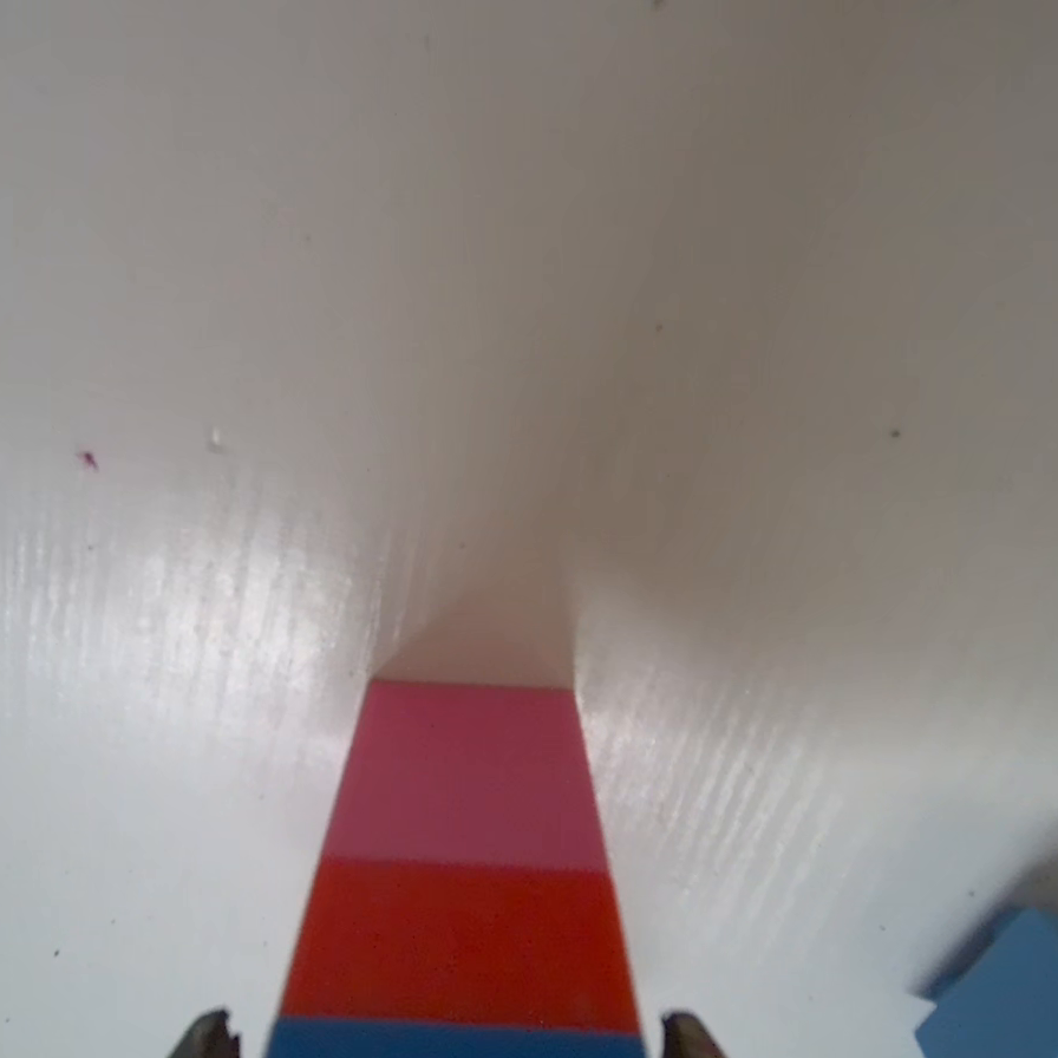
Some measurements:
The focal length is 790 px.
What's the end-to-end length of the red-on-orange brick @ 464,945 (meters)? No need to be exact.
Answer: 0.03 m
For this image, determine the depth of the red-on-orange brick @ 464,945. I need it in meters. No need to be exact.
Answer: 0.08 m
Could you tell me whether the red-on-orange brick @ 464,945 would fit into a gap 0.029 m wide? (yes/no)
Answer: yes
